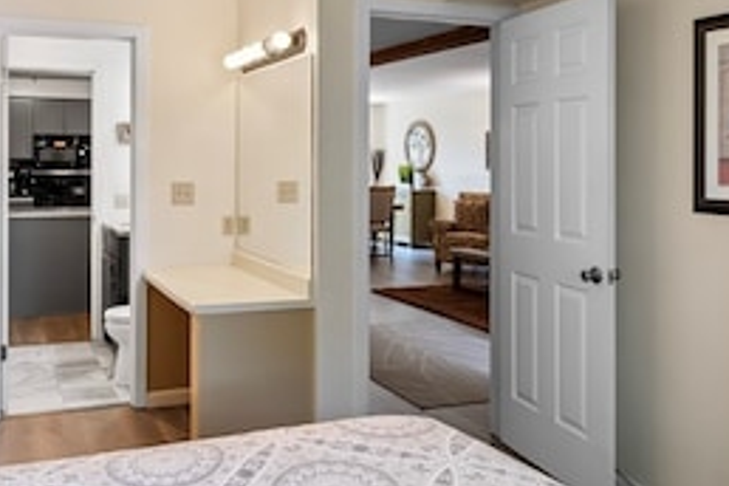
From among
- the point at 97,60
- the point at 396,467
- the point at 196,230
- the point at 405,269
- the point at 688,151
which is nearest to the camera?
the point at 396,467

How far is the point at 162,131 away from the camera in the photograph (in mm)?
3730

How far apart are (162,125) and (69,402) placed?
5.43ft

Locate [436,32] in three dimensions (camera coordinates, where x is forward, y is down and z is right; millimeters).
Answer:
(5349, -1613, 498)

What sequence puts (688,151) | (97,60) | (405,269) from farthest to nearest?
(405,269)
(97,60)
(688,151)

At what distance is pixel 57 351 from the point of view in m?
4.82

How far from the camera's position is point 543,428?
3.42m

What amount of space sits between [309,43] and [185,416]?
83.9 inches

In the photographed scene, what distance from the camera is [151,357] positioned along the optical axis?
3952 mm

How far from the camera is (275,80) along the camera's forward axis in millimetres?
3417

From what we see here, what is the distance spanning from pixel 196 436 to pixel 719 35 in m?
2.71

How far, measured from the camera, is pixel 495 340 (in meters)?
3.77

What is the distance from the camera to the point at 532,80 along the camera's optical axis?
332 centimetres

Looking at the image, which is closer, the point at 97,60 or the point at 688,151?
the point at 688,151

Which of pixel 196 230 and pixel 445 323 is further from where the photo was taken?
pixel 445 323

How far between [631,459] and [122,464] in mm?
2303

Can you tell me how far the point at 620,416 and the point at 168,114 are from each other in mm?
2582

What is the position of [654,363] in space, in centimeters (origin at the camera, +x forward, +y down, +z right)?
(316, 44, 110)

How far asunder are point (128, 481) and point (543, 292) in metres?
2.19

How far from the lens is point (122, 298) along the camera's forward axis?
16.9ft

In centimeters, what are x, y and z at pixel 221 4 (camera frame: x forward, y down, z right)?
(382, -137, -83)

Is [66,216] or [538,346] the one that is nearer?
[538,346]

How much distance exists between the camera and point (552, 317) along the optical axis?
332 centimetres
